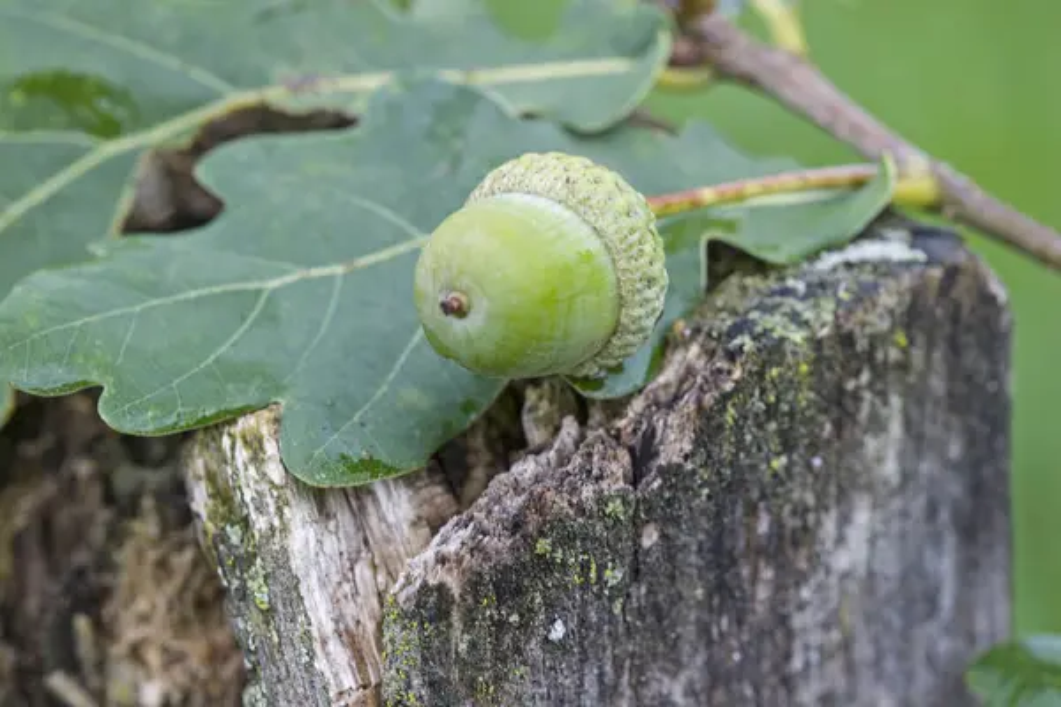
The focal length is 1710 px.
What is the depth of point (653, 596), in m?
0.155
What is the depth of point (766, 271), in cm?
17.1
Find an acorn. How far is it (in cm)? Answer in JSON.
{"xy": [543, 273], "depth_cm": 13.7}
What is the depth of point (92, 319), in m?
0.151
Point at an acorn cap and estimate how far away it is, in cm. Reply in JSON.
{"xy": [610, 228], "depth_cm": 14.2}
